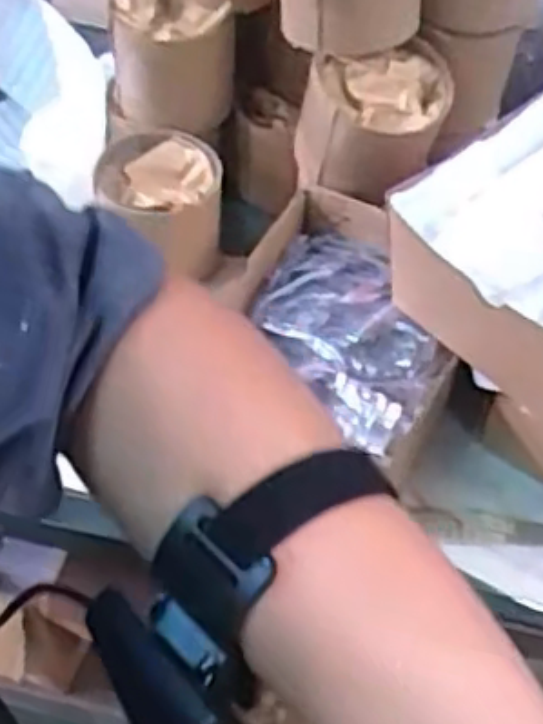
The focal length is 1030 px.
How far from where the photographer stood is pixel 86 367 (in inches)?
13.30

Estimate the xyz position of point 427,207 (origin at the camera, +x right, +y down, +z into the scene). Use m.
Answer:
(0.093, -0.091, 0.633)

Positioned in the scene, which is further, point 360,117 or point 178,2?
point 178,2

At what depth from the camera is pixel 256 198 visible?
2.800ft

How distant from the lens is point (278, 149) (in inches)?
32.30

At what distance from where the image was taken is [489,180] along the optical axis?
643 mm

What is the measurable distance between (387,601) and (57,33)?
0.751m

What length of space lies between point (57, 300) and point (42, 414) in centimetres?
3.6

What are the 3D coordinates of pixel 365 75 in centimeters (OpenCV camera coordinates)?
(6.1, -18.8, 70.3)

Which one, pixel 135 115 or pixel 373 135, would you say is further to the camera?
pixel 135 115

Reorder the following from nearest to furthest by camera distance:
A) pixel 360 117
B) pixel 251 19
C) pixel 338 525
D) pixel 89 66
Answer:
pixel 338 525 → pixel 360 117 → pixel 251 19 → pixel 89 66

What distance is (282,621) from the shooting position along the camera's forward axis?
288 mm

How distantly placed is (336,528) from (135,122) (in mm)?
564

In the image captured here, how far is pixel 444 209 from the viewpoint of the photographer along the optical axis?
2.088 ft

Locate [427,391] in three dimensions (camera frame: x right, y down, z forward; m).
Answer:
(0.096, 0.019, 0.648)

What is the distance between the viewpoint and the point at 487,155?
639 millimetres

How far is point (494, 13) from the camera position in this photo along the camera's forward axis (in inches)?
28.36

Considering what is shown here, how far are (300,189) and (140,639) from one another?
0.475m

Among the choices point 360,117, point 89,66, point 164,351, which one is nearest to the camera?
point 164,351

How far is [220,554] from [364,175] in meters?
0.462

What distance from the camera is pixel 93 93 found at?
3.031 feet

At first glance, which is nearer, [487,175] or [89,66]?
[487,175]

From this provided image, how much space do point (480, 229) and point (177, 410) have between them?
14.36 inches
